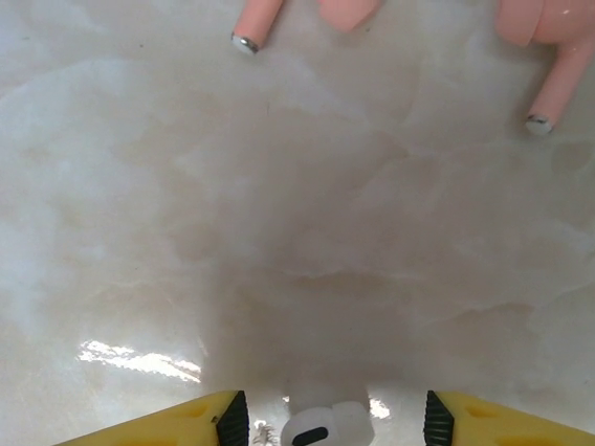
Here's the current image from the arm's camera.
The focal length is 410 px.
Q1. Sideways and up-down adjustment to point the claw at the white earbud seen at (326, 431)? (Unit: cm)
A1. Left by 0.3cm / down by 0.5cm.

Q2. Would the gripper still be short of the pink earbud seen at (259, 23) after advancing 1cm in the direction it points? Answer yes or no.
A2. Yes.

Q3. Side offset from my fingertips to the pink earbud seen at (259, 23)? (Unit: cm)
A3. Left by 1.6cm.

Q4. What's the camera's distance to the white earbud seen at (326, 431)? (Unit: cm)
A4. 9.4cm.

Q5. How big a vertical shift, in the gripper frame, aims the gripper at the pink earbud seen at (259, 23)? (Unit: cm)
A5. Up by 7.9cm.

